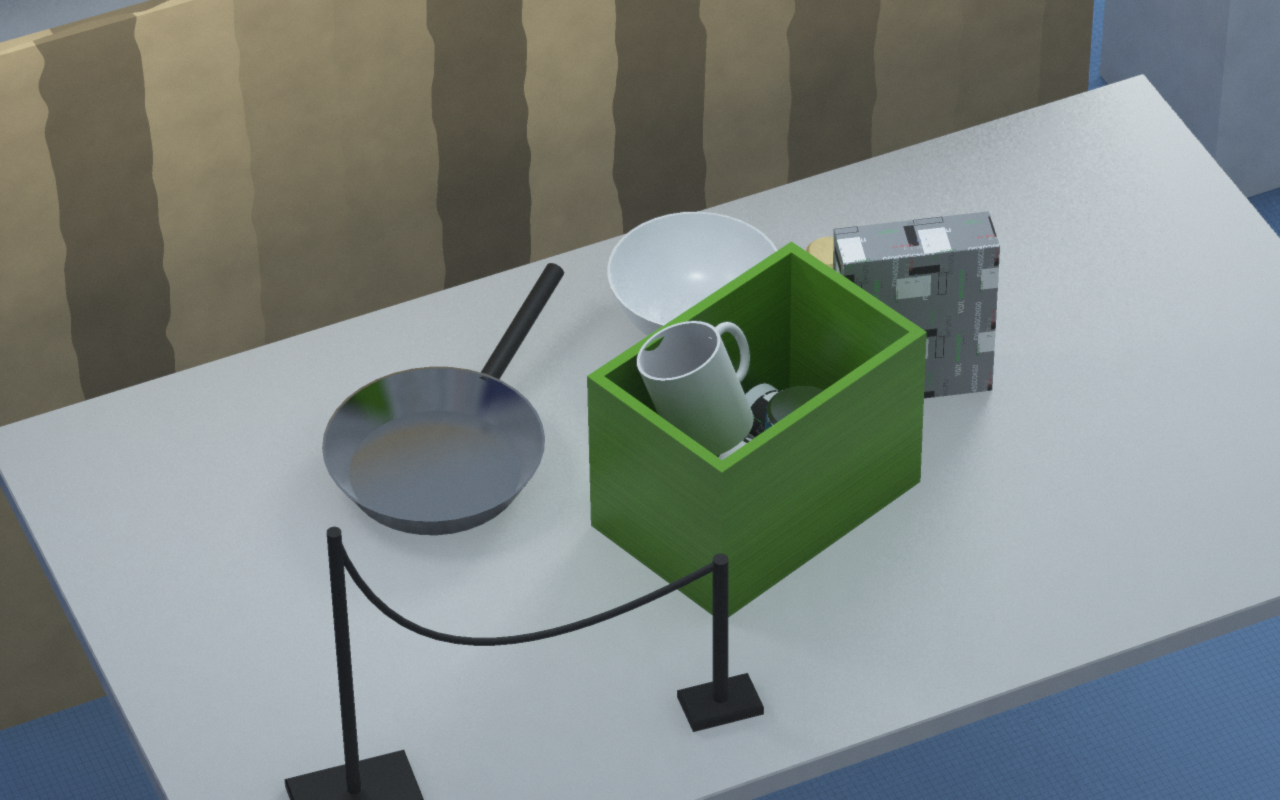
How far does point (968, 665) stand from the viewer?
16.260 feet

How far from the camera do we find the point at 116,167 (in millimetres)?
5258

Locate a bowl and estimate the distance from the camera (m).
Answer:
(680, 264), 5.380 m

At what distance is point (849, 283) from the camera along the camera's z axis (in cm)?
505.8

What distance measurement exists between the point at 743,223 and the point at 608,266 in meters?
0.166

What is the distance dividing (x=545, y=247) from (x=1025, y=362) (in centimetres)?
64.6

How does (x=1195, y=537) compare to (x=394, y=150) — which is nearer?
(x=1195, y=537)

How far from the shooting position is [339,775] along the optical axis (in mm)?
4835

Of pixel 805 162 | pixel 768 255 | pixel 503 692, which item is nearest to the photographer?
pixel 503 692

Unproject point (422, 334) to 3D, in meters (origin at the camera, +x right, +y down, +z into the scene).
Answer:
(-0.243, -0.073, 5.332)

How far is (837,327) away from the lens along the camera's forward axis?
16.735 feet

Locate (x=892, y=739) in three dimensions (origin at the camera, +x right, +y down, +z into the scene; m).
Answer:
(0.259, 0.348, 4.897)

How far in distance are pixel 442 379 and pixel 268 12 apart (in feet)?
1.452

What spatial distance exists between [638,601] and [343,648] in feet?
1.008

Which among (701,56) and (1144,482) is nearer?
(1144,482)

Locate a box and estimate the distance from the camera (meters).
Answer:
[934,289], 5.136 meters

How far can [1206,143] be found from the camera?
635.9 centimetres

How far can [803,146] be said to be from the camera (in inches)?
224.13

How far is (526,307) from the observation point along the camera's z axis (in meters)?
5.269
